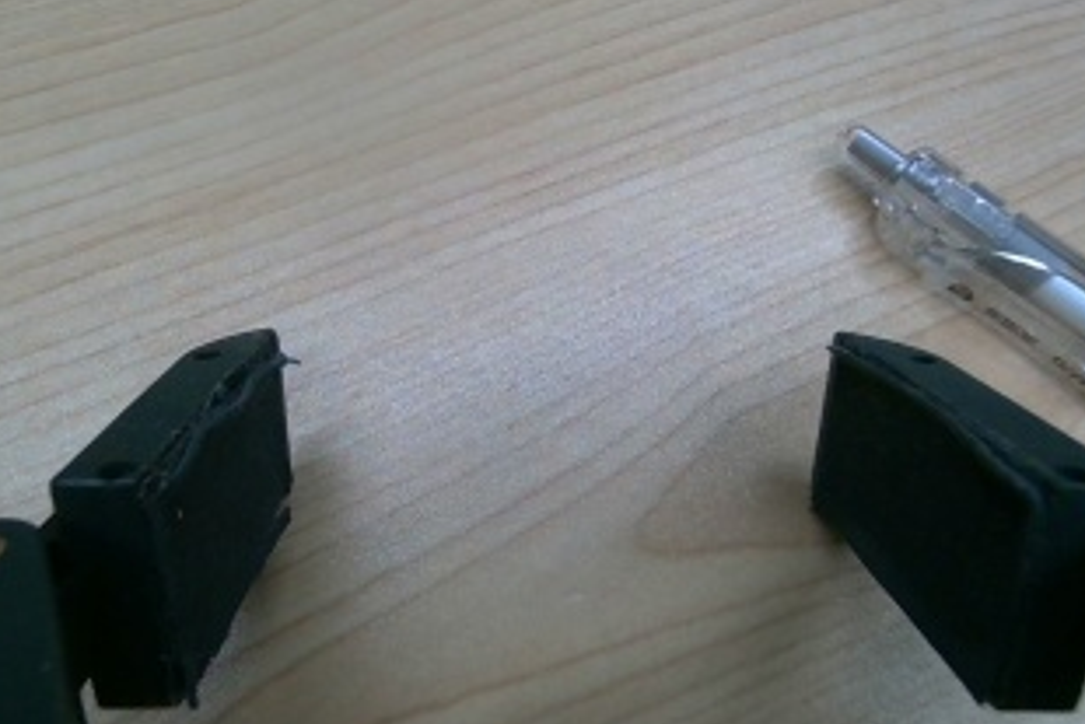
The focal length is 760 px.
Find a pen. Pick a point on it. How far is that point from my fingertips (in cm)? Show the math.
Where the fingertips would meet: pixel (544, 386), depth: about 11.4 cm
Pen: pixel (1020, 285), depth: about 11.2 cm
Ahead = object depth - fingertip depth = 11.2 - 11.4 = -0.2 cm
Right of the fingertips: about 7.1 cm
Down from the fingertips: about -1.5 cm
Straight-line distance = sqrt(ahead^2 + right^2 + down^2) = sqrt((-0.2)^2 + 7.1^2 + (-1.5)^2) = 7.3 cm
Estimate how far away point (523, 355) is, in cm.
11.5
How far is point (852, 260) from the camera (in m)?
0.12
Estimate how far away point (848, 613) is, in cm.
9.7
